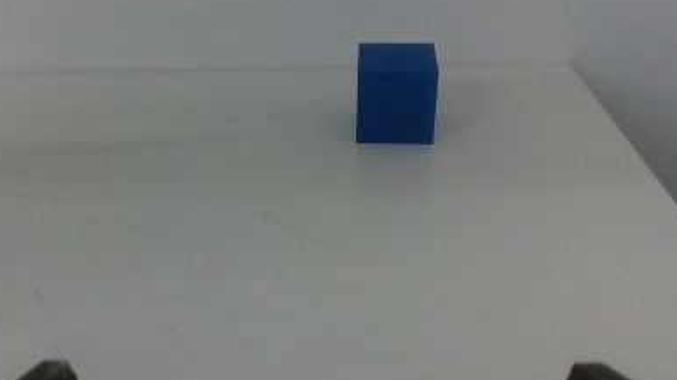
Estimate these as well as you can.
Q1. Please check if the blue cube's width goes beyond 24 mm.
A1. Yep

Q2. How far does the blue cube lie from the point of view of this shot?
A2. It's roughly 488 mm from the lens.

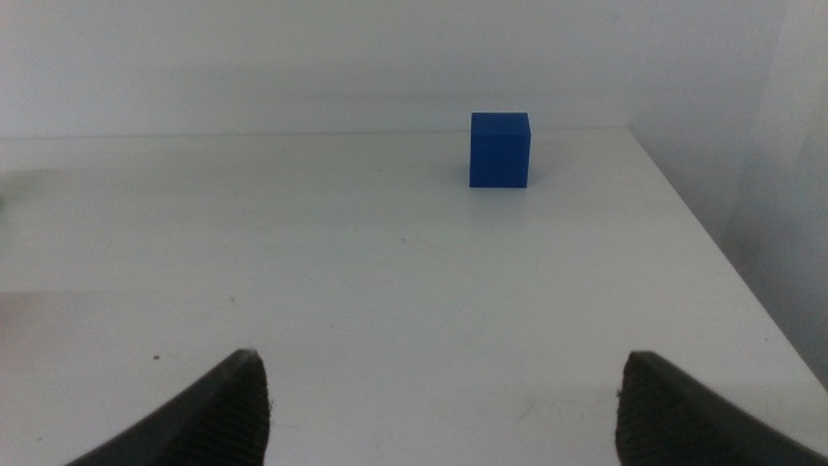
Q3. How far does the blue cube lie from the point of view of this shot?
A3. It's roughly 488 mm from the lens.

